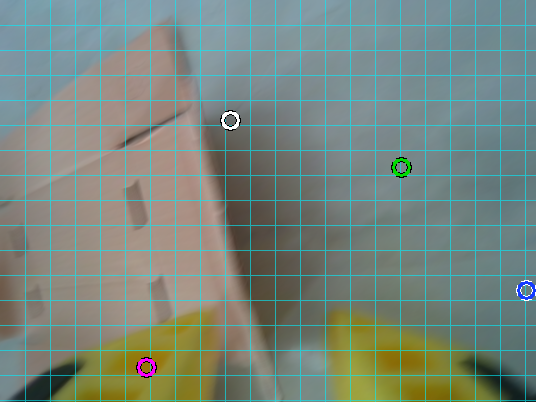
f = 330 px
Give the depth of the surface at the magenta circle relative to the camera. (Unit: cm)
Approx. 7.4 cm.

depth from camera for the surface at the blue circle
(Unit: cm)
Approx. 7.8 cm.

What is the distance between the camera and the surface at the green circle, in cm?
Approx. 9.0 cm.

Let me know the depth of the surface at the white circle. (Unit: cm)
Approx. 12.1 cm.

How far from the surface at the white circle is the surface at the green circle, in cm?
Approx. 6.2 cm.

